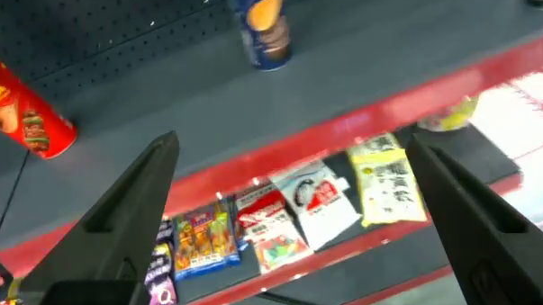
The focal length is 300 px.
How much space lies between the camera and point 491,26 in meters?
0.36

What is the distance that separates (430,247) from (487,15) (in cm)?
82.8

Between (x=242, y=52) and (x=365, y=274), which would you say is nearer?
(x=242, y=52)

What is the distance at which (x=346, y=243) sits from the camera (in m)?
0.67

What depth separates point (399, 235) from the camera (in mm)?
682

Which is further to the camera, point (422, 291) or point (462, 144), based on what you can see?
point (422, 291)

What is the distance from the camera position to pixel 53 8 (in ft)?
1.50

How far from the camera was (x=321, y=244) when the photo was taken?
0.68 metres

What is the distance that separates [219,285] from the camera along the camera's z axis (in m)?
0.69

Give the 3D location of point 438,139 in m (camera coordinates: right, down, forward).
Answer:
(0.431, -0.035, 0.762)

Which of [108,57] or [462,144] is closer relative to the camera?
[108,57]

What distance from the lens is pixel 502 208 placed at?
0.09 m

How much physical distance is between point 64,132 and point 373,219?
24.07 inches

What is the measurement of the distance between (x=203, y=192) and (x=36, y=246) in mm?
219

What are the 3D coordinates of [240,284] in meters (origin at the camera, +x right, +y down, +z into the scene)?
(-0.070, 0.305, 0.678)

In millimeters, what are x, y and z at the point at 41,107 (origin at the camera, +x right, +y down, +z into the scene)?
(-330, -65, 426)

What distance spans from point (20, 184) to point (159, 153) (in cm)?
47.0

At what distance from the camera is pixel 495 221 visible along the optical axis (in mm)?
88

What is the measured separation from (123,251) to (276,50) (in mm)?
370

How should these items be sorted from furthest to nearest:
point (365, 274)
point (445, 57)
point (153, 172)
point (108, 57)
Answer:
1. point (365, 274)
2. point (108, 57)
3. point (445, 57)
4. point (153, 172)

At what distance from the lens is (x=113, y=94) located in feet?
1.72

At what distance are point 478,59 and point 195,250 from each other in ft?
2.17

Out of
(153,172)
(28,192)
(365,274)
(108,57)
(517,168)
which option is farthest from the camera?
(365,274)
